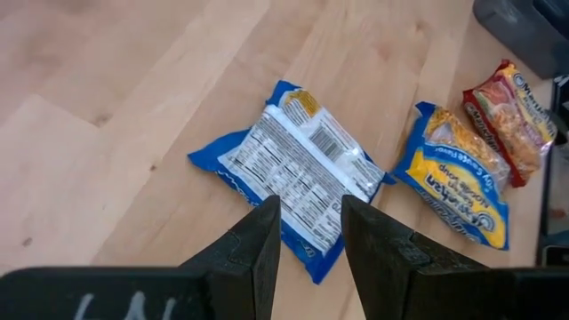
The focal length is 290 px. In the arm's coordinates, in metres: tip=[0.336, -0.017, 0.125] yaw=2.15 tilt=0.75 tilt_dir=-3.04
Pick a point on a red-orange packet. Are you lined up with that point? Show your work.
Red-orange packet: pixel (516, 116)
Spot straight below the gripper: (236, 232)
Offset right in the picture ≈ 0.311 m
Offset up in the picture ≈ 0.135 m
Picture right, in the arm's axes = (cos(yaw), sin(yaw)) = (cos(2.15), sin(2.15)) = (-0.547, 0.837)
Picture up, in the arm's axes = (-sin(yaw), cos(yaw)) = (-0.837, -0.547)
Move = offset right · picture right + offset up · picture up = 0.311 · (-0.547, 0.837) + 0.135 · (-0.837, -0.547) = (-0.283, 0.186) m
Goal = tip + move = (0.336, -0.017) + (-0.283, 0.186) = (0.053, 0.169) m
Distance to move = √((-0.283)² + 0.186²) = 0.339 m
Lined up (within 0.02 m)? 0.339 ≥ 0.02, so no
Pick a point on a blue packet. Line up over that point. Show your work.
Blue packet: pixel (298, 173)
Spot straight below the gripper: (236, 232)
Offset right in the picture ≈ 0.037 m
Offset up in the picture ≈ 0.042 m
Picture right, in the arm's axes = (cos(yaw), sin(yaw)) = (cos(2.15), sin(2.15)) = (-0.547, 0.837)
Picture up, in the arm's axes = (-sin(yaw), cos(yaw)) = (-0.837, -0.547)
Move = offset right · picture right + offset up · picture up = 0.037 · (-0.547, 0.837) + 0.042 · (-0.837, -0.547) = (-0.055, 0.008) m
Goal = tip + move = (0.336, -0.017) + (-0.055, 0.008) = (0.281, -0.009) m
Distance to move = √((-0.055)² + 0.008²) = 0.056 m
Lined up already (within 0.02 m)? 0.056 ≥ 0.02, so no
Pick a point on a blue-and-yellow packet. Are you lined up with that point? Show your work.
Blue-and-yellow packet: pixel (458, 179)
Spot straight below the gripper: (236, 232)
Offset right in the picture ≈ 0.206 m
Offset up in the picture ≈ 0.053 m
Picture right, in the arm's axes = (cos(yaw), sin(yaw)) = (cos(2.15), sin(2.15)) = (-0.547, 0.837)
Picture up, in the arm's axes = (-sin(yaw), cos(yaw)) = (-0.837, -0.547)
Move = offset right · picture right + offset up · picture up = 0.206 · (-0.547, 0.837) + 0.053 · (-0.837, -0.547) = (-0.157, 0.143) m
Goal = tip + move = (0.336, -0.017) + (-0.157, 0.143) = (0.179, 0.126) m
Distance to move = √((-0.157)² + 0.143²) = 0.212 m
Lined up (within 0.02 m)? 0.212 ≥ 0.02, so no
